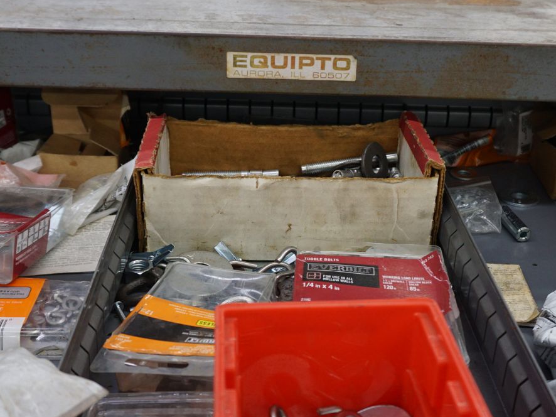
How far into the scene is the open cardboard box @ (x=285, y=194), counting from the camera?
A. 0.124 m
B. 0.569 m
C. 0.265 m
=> B. 0.569 m
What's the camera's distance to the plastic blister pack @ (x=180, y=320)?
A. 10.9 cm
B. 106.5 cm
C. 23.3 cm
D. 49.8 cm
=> D. 49.8 cm
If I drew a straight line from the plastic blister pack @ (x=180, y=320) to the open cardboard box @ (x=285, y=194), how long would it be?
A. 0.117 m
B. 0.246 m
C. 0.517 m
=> A. 0.117 m
